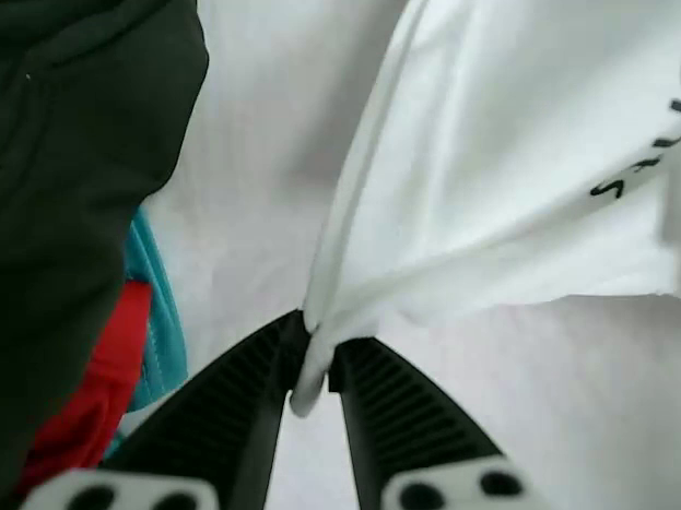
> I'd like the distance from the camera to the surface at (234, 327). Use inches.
Looks like 8 inches.
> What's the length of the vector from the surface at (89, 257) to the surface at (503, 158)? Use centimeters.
Roughly 13 centimeters.
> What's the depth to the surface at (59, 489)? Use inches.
Roughly 3 inches.
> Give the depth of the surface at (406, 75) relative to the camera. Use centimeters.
Somewhere near 15 centimeters.
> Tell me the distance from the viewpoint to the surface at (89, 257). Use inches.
The surface at (89, 257) sits about 6 inches away.
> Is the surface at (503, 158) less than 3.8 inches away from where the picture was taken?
No.
